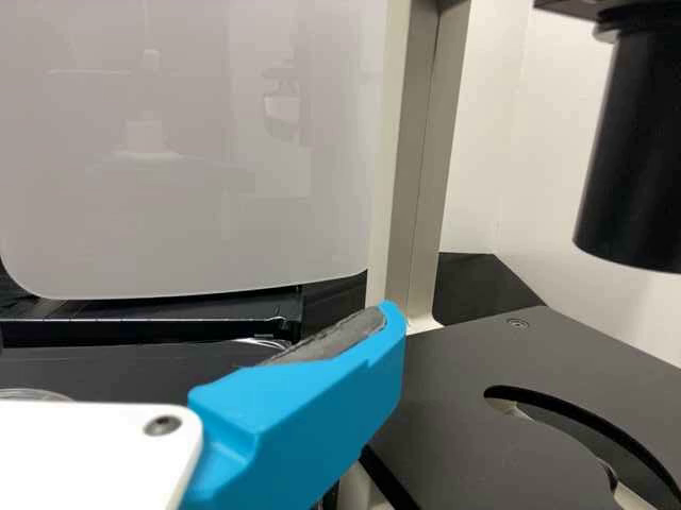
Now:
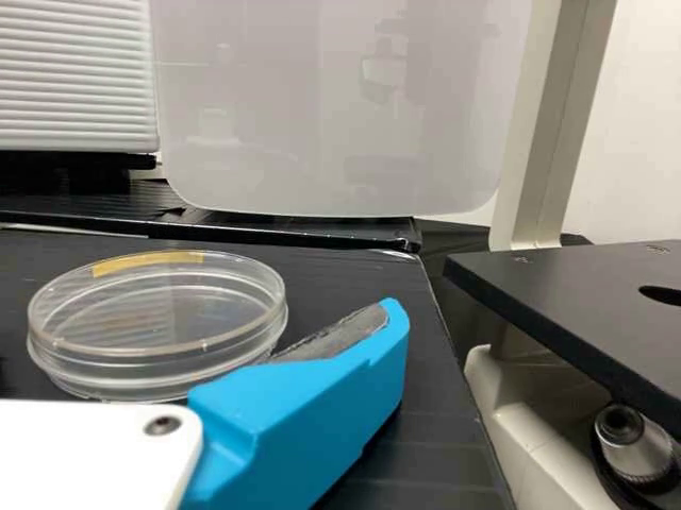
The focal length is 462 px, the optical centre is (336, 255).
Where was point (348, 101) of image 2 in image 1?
[210, 175]
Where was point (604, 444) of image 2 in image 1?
out of view
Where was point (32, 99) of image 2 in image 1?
out of view
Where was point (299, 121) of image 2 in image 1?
[157, 199]
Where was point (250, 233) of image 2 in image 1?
[112, 324]
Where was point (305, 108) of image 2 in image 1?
[163, 186]
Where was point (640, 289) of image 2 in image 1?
[485, 392]
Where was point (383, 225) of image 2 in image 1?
[265, 297]
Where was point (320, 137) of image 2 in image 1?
[184, 213]
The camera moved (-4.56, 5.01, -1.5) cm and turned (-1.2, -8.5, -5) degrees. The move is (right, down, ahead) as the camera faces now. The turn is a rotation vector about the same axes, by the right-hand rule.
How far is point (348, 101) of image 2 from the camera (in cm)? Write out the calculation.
Same point in image 1: (210, 175)
Lens distortion: small
Corrected for the turn = (210, 175) rotated by (1.2, 8.5, 5) degrees = (288, 160)
Parallax in x = 288 - 348 = -60 px
Pixels from centre = 288 - 336 = -48 px
Depth = (focal length × move right - pixels from centre × move ahead) / parallax = (462 × (-4.56) - (-48) × (-1.5)) / (-60) = (-2106.72 - 72) / (-60) = -2178.72 / (-60) = 36.3 cm
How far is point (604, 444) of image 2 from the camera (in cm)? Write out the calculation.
Same point in image 1: out of view, so can't triangulate
Depth ≈ 17.9 cm
